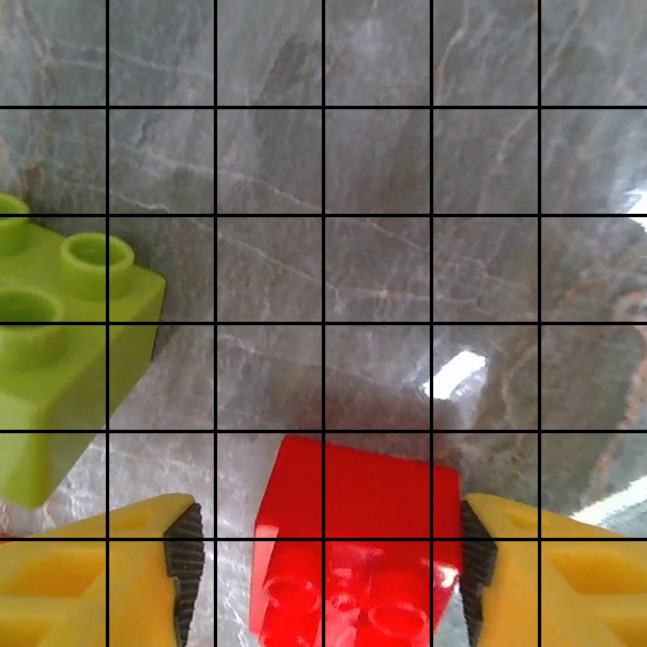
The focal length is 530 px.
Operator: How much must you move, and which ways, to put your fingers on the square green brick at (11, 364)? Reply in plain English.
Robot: The fingertips need to go 3.5 centimetres to the left, 4.3 centimetres up and 2.0 centimetres back.
